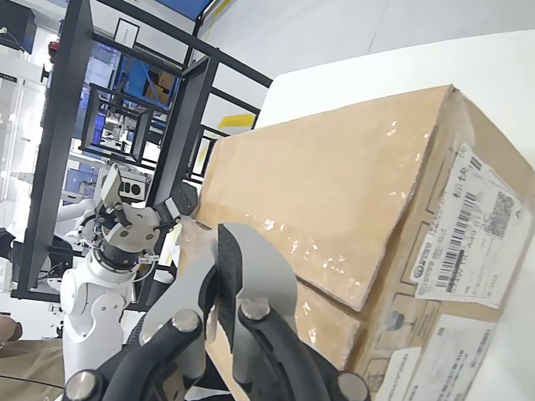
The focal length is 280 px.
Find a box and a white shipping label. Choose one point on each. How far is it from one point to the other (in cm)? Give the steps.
Box: at (330, 186), depth ~ 18.4 cm
White shipping label: at (468, 204), depth ~ 15.3 cm
Difference in the image plane ~ 7.1 cm
Depth difference = 18.4 - 15.3 = 3.1 cm
Straight-line distance = sqrt(difference in the image plane**2 + depth difference**2) = sqrt(7.1**2 + 3.1**2) = 7.7 cm
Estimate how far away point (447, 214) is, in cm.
14.7
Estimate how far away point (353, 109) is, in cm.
17.9
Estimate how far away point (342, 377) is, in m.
0.070
